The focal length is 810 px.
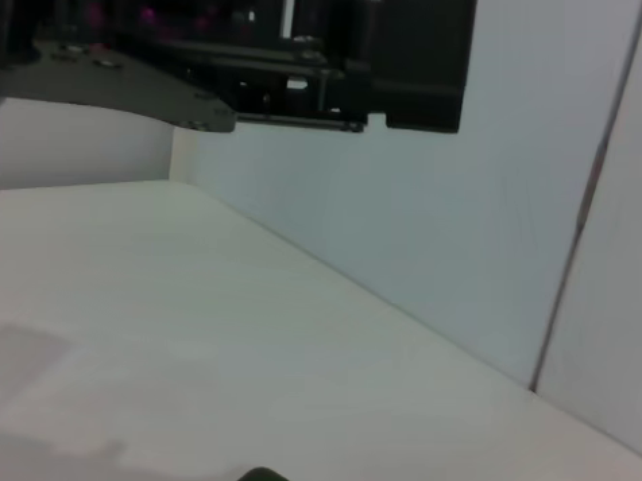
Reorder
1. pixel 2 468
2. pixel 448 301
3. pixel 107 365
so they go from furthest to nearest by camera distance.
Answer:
pixel 448 301, pixel 107 365, pixel 2 468

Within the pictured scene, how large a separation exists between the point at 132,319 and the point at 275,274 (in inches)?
4.71

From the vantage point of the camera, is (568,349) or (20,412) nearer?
(20,412)

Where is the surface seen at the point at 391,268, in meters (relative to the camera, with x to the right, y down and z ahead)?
(0.046, 0.018, 0.530)

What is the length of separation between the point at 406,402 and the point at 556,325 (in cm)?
9.4

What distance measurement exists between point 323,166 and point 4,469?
305 millimetres

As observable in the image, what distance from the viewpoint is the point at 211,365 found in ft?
1.392

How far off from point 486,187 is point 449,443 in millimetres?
149

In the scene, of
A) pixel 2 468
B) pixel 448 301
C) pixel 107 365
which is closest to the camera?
pixel 2 468

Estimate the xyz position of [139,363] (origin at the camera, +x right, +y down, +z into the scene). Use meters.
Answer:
(-0.092, 0.062, 0.415)

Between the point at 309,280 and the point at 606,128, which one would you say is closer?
the point at 606,128

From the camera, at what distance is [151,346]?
0.431 m

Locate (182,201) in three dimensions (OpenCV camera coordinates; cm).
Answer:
(-10.9, -3.1, 64.0)

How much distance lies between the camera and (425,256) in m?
0.508

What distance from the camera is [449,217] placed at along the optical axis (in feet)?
1.604

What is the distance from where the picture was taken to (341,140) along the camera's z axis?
0.546m

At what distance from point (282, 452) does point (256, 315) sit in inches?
5.09

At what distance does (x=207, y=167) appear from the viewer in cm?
65.9

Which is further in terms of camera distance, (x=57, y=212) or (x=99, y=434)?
(x=57, y=212)

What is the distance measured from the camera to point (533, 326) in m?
0.458

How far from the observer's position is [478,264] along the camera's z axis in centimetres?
47.9

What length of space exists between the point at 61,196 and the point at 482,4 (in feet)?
1.104

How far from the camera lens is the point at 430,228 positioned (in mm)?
501
